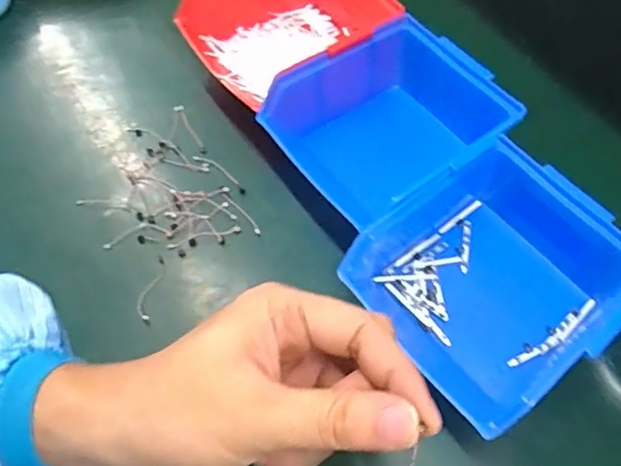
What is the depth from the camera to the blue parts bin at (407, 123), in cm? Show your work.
Opposite edges: (300, 173), (462, 50)
Real span across the line of sight ~ 14.0 cm
Span in pixels = sqrt((462 - 300)**2 + (173 - 50)**2) = 203 px
Focal length ~ 550 px
Depth = focal length * real span / span in pixels = 550 * 14.0 / 203 = 37.9 cm
